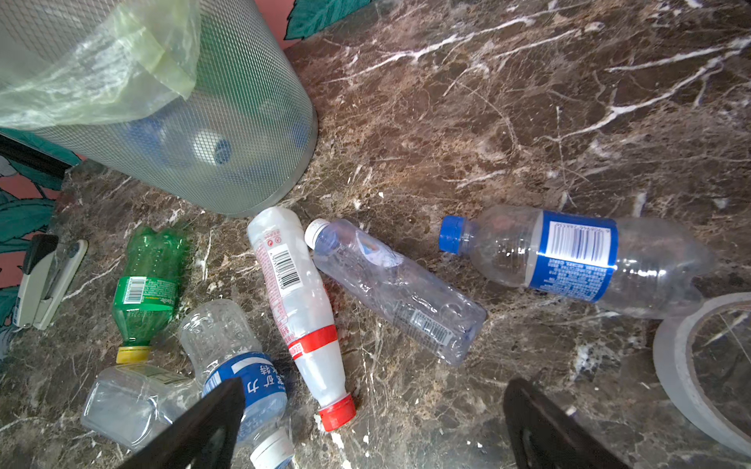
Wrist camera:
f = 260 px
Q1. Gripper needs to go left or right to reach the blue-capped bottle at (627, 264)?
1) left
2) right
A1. 2

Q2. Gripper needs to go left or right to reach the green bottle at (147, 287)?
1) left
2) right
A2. 1

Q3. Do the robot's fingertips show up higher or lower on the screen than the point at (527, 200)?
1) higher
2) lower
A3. 2

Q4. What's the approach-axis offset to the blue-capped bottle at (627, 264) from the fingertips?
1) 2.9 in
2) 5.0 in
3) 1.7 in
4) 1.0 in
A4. 1

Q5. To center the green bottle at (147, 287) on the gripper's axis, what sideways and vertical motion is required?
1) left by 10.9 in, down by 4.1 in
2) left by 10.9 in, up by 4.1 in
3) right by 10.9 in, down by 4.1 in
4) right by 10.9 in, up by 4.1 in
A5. 1

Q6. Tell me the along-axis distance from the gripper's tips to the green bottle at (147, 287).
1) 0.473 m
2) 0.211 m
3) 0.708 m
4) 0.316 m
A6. 2

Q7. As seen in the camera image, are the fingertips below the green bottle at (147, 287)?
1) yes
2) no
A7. 1

